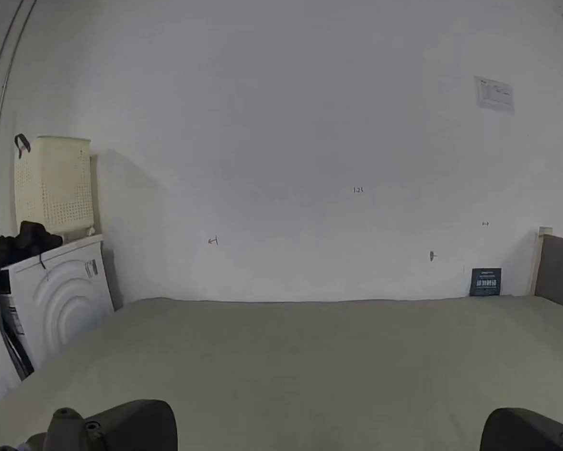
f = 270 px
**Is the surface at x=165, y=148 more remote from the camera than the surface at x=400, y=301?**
yes

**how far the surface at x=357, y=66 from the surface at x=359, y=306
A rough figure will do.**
1029 mm

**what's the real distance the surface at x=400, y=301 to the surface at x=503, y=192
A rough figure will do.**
728 mm

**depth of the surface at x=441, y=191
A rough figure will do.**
1041 mm

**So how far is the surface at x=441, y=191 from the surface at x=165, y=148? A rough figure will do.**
1275 mm

